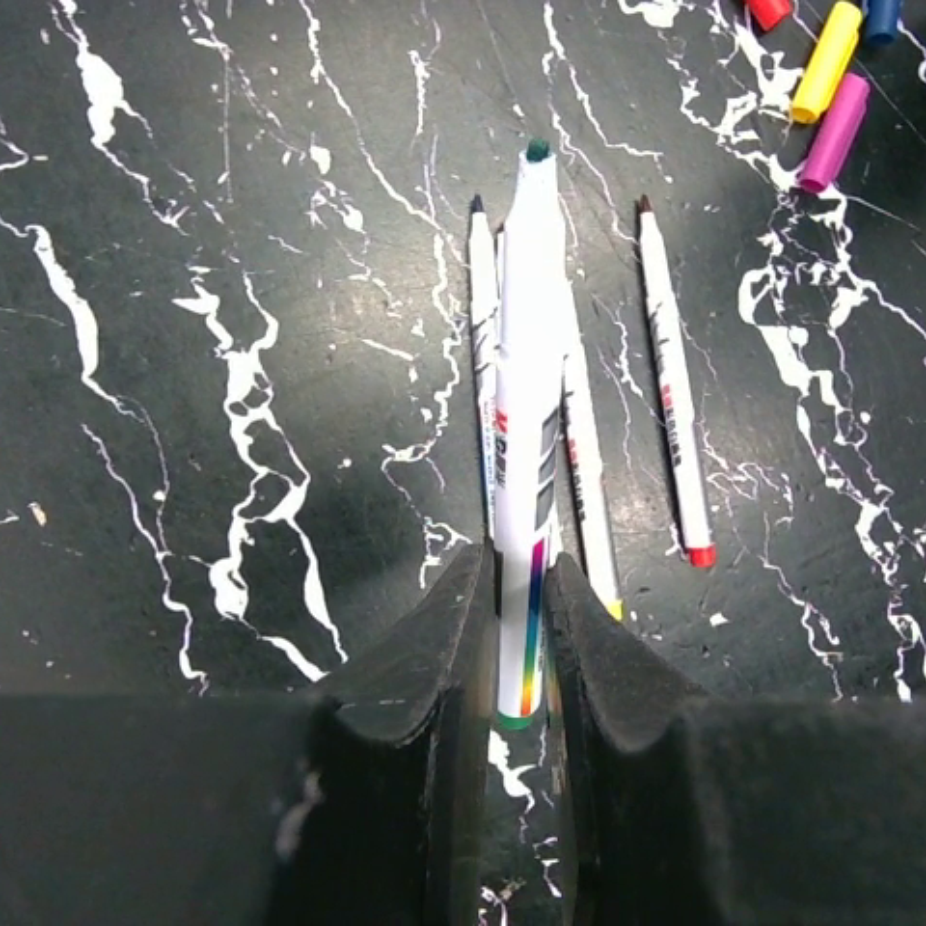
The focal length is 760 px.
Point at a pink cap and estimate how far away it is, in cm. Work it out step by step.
Pixel: (847, 107)
Endpoints: (812, 192), (860, 78)
Apparent size = √((860 − 812)² + (192 − 78)²) = 124 px
True size ≈ 4.4 cm
Distance = focal length × true size ÷ apparent size = 760 × 4.4 ÷ 124 = 27.0 cm
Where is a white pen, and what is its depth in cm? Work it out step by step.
Pixel: (660, 298)
Endpoints: (646, 197), (701, 565)
Apparent size = √((701 − 646)² + (565 − 197)²) = 372 px
True size ≈ 13.4 cm
Distance = focal length × true size ÷ apparent size = 760 × 13.4 ÷ 372 = 27.4 cm
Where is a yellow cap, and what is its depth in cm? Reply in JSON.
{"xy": [840, 37], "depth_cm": 27.1}
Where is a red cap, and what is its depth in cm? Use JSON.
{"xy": [703, 558], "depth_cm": 27.7}
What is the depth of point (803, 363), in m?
0.289
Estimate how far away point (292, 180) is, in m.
0.248
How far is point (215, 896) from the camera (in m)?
0.031
